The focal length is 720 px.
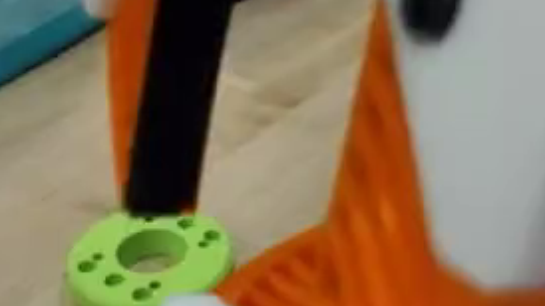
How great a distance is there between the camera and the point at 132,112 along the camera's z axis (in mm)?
199

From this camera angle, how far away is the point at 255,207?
18.53 inches

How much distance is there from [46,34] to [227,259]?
1.063ft

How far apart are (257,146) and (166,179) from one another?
0.331 meters

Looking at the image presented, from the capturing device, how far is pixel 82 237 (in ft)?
1.357

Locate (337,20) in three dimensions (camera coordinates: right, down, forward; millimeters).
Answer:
(65, -130, 728)

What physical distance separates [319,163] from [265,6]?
0.937ft

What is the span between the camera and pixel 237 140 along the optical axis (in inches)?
21.28

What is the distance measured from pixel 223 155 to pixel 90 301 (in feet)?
0.569

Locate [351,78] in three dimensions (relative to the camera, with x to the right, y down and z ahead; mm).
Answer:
(68, -64, 626)

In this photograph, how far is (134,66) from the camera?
0.199 m

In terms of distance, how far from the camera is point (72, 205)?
47.2 cm

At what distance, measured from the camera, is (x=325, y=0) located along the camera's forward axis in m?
0.766

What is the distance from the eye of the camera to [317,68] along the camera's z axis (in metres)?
0.639

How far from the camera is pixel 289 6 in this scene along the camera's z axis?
29.64 inches

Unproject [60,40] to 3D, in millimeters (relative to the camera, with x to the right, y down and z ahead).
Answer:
(-177, -93, 649)
